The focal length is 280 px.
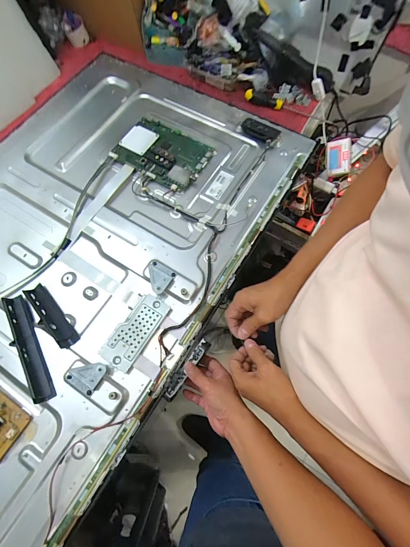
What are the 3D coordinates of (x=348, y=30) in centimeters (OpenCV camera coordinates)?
(32.4, -54.8, 62.3)

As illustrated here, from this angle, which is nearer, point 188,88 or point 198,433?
point 188,88

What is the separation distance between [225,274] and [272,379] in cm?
24.4

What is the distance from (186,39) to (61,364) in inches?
33.42

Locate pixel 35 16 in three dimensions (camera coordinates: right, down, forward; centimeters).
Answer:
(-45.8, -69.4, 74.5)

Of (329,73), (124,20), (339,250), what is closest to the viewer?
(339,250)

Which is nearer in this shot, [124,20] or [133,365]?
[133,365]

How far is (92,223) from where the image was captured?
61.0 cm

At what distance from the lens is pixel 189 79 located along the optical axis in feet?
2.521

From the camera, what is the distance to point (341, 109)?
886 mm

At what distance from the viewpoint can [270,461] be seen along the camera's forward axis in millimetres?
343

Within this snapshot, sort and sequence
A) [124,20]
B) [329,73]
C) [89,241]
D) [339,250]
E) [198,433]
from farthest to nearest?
1. [198,433]
2. [124,20]
3. [329,73]
4. [89,241]
5. [339,250]

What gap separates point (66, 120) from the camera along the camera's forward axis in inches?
27.28

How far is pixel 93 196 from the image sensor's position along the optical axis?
643 millimetres

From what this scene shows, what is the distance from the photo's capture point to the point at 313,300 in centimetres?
32.1

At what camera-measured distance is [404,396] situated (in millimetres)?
220

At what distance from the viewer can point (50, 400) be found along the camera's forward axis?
19.12 inches

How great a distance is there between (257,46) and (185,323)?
0.715 m

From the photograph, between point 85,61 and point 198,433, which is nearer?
point 85,61

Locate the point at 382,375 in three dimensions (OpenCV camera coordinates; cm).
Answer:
(15.3, 8.7, 23.8)

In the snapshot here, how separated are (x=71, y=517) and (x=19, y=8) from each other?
1107 mm

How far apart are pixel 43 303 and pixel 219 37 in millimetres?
776

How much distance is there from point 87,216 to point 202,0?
0.620 metres
